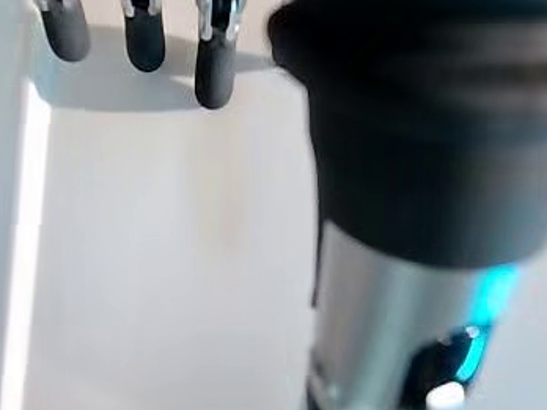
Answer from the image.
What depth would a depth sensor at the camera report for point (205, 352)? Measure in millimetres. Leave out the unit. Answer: 174
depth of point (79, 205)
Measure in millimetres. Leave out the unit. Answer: 172
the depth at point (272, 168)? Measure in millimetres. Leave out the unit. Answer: 166
